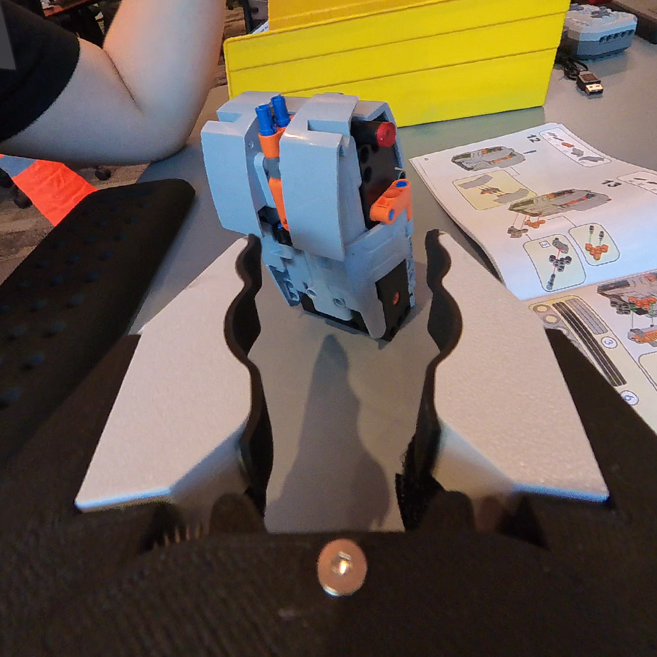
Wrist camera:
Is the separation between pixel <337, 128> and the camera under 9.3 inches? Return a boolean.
true
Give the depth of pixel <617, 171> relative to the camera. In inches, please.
10.0 inches
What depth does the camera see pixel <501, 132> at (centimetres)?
33.7 centimetres
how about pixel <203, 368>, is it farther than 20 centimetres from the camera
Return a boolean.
false
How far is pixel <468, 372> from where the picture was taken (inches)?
3.2 inches
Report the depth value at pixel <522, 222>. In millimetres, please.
234 millimetres
